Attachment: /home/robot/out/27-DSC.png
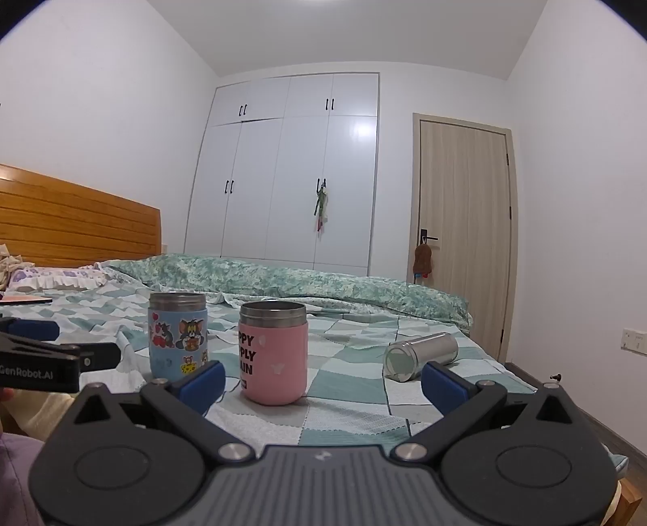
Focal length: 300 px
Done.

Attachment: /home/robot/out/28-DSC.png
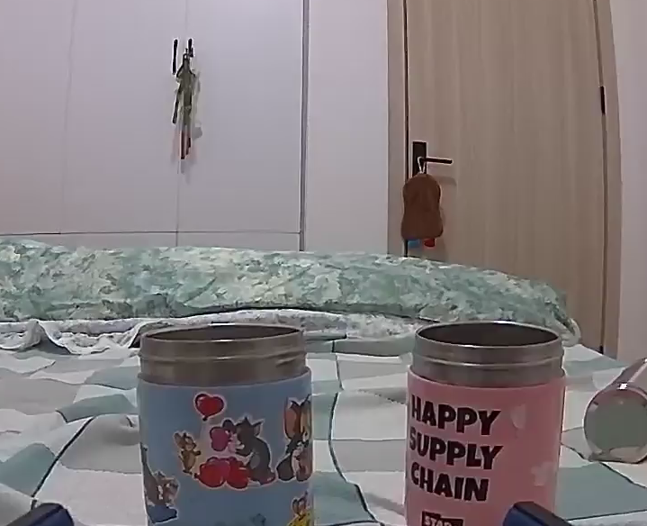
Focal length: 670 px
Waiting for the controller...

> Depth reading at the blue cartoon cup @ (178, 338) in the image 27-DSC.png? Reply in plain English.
Maybe 32 cm.
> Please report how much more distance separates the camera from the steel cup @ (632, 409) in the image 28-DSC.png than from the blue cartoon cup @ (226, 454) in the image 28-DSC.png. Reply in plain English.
20 cm behind.
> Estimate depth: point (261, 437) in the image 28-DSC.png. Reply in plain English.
Approximately 27 cm.
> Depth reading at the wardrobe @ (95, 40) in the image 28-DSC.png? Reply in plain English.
Somewhere near 224 cm.
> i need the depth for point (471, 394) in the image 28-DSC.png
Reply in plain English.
Looks like 30 cm.
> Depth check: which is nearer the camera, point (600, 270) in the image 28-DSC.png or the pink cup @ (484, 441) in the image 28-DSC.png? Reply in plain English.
It's the pink cup @ (484, 441) in the image 28-DSC.png.
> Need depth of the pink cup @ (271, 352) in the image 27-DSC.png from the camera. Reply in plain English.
About 31 cm.
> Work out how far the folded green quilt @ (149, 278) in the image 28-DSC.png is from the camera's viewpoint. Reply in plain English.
Looks like 116 cm.
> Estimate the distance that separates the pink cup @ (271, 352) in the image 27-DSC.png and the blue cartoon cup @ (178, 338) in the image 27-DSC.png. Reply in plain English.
It's about 12 cm.
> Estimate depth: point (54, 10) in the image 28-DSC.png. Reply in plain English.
Around 223 cm.
